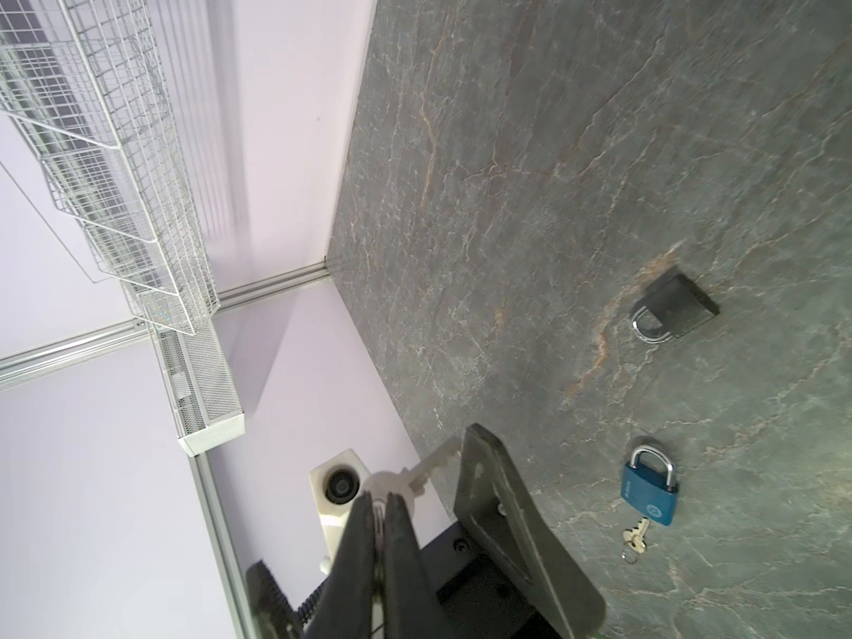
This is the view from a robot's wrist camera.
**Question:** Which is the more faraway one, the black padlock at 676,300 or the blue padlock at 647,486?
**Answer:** Of the black padlock at 676,300 and the blue padlock at 647,486, the one with the larger depth is the blue padlock.

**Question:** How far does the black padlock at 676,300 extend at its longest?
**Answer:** Measured end to end, the black padlock at 676,300 is approximately 5 cm.

